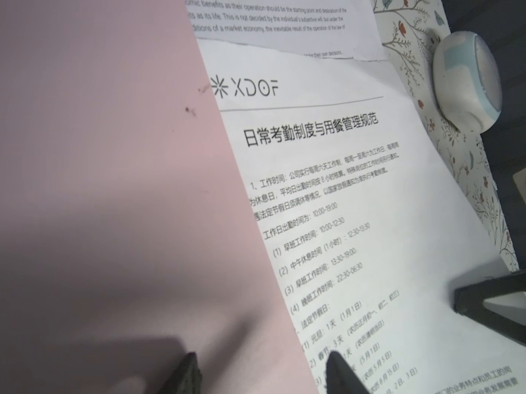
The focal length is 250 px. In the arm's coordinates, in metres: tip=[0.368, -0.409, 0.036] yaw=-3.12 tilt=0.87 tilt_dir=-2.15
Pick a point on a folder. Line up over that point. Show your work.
Folder: pixel (58, 194)
Going straight down, the gripper lands at: (238, 359)
Offset right in the picture ≈ -0.067 m
Offset up in the picture ≈ 0.054 m
Picture right, in the arm's axes = (cos(yaw), sin(yaw)) = (cos(-3.12), sin(-3.12)) = (-1.000, -0.022)
Picture up, in the arm's axes = (-sin(yaw), cos(yaw)) = (0.022, -1.000)
Move = offset right × picture right + offset up × picture up = -0.067 × (-1.000, -0.022) + 0.054 × (0.022, -1.000) = (0.068, -0.053) m
New position = tip + move = (0.368, -0.409) + (0.068, -0.053) = (0.436, -0.462) m
Distance to move = √(0.068² + (-0.053)²) = 0.086 m
Already lined up (within 0.02 m)? 0.086 ≥ 0.02, so no
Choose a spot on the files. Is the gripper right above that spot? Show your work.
Files: pixel (348, 232)
Going straight down, the gripper lands at: (238, 359)
Offset right in the picture ≈ 0.078 m
Offset up in the picture ≈ 0.058 m
Picture right, in the arm's axes = (cos(yaw), sin(yaw)) = (cos(-3.12), sin(-3.12)) = (-1.000, -0.022)
Picture up, in the arm's axes = (-sin(yaw), cos(yaw)) = (0.022, -1.000)
Move = offset right × picture right + offset up × picture up = 0.078 × (-1.000, -0.022) + 0.058 × (0.022, -1.000) = (-0.077, -0.060) m
New position = tip + move = (0.368, -0.409) + (-0.077, -0.060) = (0.291, -0.469) m
Distance to move = √((-0.077)² + (-0.060)²) = 0.098 m
Lined up (within 0.02 m)? 0.098 ≥ 0.02, so no
